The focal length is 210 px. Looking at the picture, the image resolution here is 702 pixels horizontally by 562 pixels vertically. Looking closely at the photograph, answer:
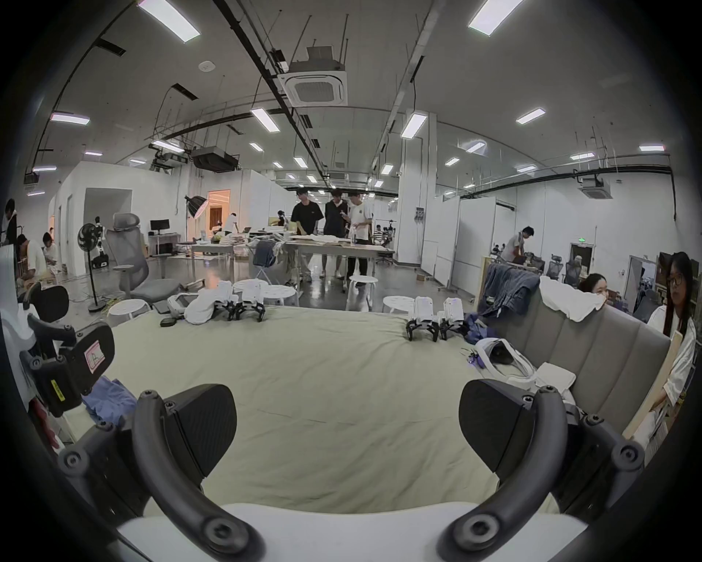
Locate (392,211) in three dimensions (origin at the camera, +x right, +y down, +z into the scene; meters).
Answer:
(1.460, -2.485, 7.049)

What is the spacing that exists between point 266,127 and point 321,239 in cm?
364.0

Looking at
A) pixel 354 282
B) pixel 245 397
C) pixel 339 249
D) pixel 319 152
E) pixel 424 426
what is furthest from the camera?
pixel 319 152

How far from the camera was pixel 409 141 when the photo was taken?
17.648 ft

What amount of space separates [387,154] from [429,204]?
2.71 metres

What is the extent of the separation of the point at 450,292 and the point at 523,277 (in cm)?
312.3

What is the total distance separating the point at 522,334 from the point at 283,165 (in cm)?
831.4

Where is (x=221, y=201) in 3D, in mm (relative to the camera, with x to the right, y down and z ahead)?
(-4611, -2844, 6113)

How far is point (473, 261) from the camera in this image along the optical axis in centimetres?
328.7

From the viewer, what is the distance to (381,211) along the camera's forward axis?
709.8 cm

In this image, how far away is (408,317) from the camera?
3.794ft

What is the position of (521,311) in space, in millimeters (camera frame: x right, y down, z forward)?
(757, 132, 716)

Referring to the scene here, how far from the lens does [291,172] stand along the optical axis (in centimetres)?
699.9

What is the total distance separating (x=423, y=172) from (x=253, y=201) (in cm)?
565.6

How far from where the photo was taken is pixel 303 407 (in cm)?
48.0

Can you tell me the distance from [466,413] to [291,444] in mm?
443

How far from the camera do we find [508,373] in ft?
1.99

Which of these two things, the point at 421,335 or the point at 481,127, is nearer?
the point at 421,335

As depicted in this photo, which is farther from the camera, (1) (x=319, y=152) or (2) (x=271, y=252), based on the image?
(1) (x=319, y=152)

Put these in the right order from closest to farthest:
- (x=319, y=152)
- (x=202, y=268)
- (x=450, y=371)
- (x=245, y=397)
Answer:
(x=245, y=397), (x=450, y=371), (x=202, y=268), (x=319, y=152)

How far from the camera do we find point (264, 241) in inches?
89.77

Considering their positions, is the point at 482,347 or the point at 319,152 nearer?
the point at 482,347

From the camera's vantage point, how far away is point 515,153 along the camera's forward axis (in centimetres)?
537.0
